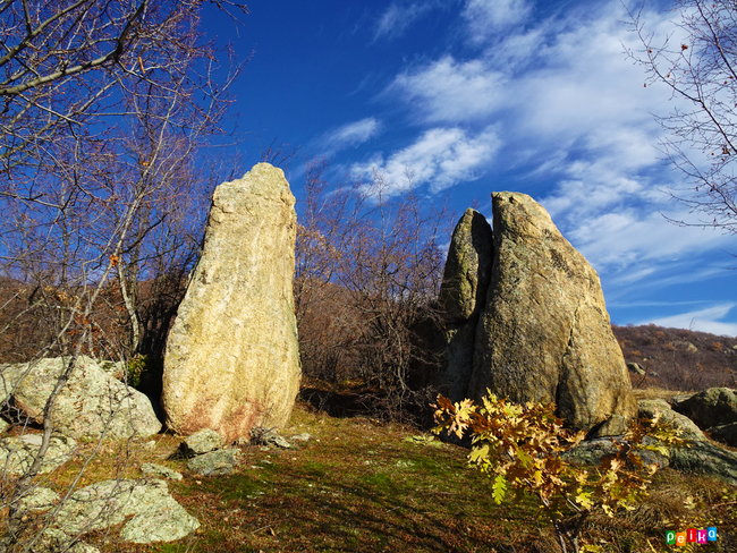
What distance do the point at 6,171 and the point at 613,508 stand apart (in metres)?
6.32

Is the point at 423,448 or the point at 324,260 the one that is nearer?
the point at 423,448

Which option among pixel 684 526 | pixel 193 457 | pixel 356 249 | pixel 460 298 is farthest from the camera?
pixel 356 249

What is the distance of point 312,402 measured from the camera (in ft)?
38.3

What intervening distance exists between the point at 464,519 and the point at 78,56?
20.9ft

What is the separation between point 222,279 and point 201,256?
1.97ft

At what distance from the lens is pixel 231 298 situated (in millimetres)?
7832

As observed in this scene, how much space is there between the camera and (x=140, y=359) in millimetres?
8414

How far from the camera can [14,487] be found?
3227 mm

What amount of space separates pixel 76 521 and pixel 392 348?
7638 mm

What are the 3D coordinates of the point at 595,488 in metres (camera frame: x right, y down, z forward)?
(1.70, 1.59, 3.26)

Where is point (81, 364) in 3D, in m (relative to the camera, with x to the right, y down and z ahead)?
(-4.46, 1.36, 6.76)

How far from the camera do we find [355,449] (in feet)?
25.7

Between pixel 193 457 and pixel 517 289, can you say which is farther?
pixel 517 289

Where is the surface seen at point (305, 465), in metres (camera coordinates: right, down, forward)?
(-0.96, 2.87, 6.61)

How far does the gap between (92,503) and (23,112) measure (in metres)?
4.02

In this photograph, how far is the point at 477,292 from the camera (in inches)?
398

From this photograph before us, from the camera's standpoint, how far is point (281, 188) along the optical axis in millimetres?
9164

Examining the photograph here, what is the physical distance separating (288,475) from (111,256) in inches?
153

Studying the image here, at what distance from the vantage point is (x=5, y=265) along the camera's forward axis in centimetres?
427

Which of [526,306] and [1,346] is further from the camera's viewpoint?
[1,346]

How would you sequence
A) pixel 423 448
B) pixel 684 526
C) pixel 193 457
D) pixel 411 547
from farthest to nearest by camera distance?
pixel 423 448 > pixel 193 457 > pixel 411 547 > pixel 684 526

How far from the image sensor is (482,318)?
9531 millimetres
